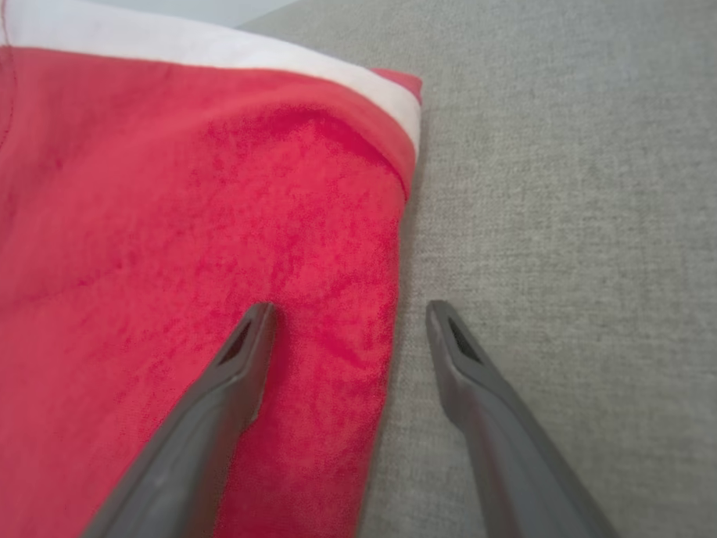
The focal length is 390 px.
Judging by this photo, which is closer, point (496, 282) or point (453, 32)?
point (496, 282)

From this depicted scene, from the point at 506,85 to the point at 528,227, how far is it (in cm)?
5.0

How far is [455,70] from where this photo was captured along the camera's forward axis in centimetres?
12.5

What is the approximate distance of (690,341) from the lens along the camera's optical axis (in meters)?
0.067

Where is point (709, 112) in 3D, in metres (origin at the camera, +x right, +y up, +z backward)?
(0.081, 0.036, -0.085)

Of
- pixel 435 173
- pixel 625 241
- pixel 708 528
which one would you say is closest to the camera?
pixel 708 528

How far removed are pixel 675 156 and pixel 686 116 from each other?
0.50 inches

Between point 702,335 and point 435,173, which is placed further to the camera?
point 435,173

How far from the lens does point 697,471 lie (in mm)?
59

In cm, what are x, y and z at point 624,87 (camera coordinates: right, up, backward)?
(6.9, 4.7, -9.7)

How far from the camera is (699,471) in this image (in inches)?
2.33

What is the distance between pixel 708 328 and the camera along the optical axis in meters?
0.067

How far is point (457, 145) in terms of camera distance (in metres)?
0.111

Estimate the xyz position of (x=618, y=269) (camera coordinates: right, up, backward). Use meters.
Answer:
(0.054, 0.000, -0.079)

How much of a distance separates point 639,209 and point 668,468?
0.051 metres

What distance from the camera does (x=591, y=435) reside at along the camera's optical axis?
7.0cm

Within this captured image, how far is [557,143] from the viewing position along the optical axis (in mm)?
97

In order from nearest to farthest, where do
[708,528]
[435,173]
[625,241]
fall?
[708,528]
[625,241]
[435,173]

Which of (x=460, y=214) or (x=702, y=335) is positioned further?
(x=460, y=214)

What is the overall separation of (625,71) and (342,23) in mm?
117

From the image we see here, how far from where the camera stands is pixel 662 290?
7.3 centimetres

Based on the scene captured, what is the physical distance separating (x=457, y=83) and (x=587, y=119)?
42 millimetres

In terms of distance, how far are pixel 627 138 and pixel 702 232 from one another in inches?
1.15
